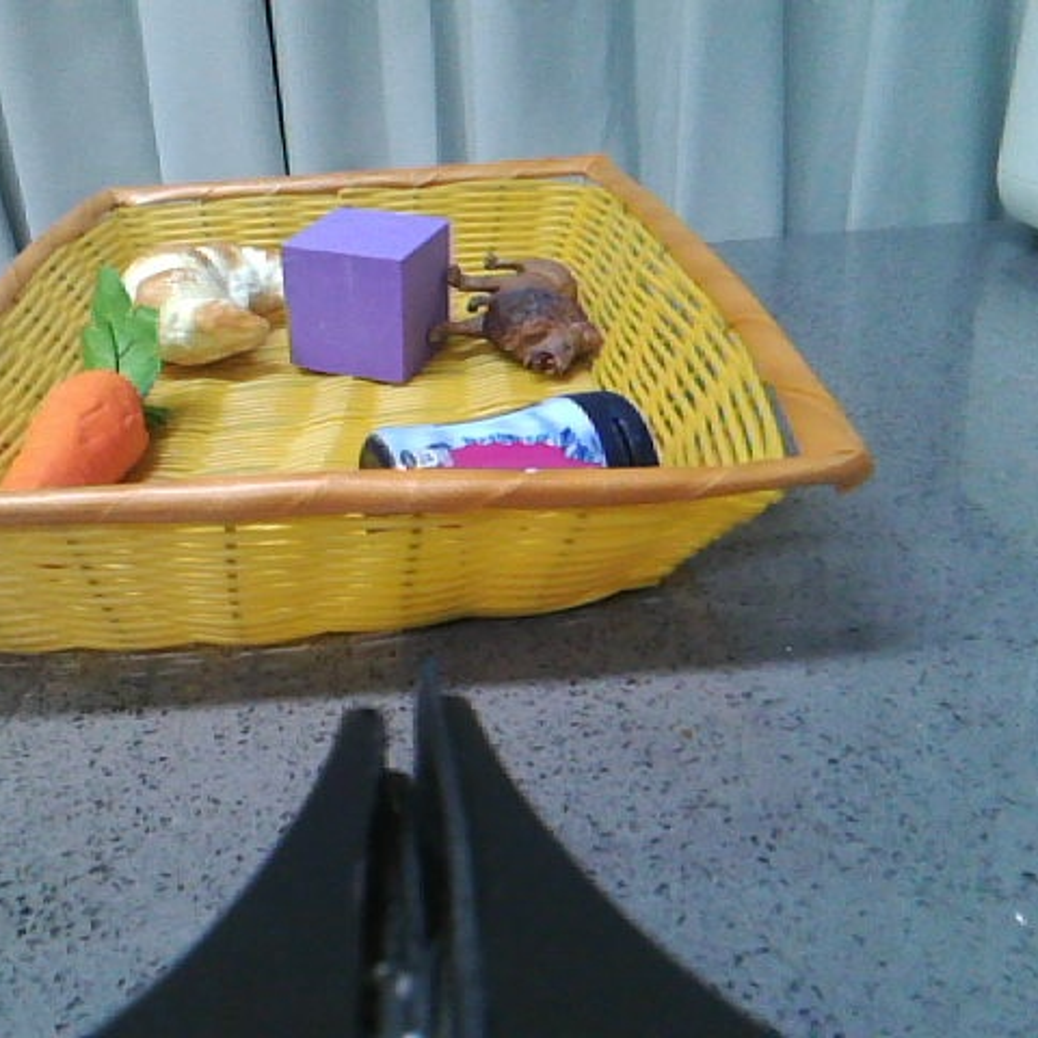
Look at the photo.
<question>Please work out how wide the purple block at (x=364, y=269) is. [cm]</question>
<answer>around 7.5 cm</answer>
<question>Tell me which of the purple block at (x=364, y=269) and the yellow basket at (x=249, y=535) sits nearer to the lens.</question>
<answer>the yellow basket</answer>
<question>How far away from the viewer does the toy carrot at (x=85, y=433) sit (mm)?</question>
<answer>around 377 mm</answer>
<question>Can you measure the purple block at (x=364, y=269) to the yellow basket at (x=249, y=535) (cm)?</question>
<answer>around 23.3 cm</answer>
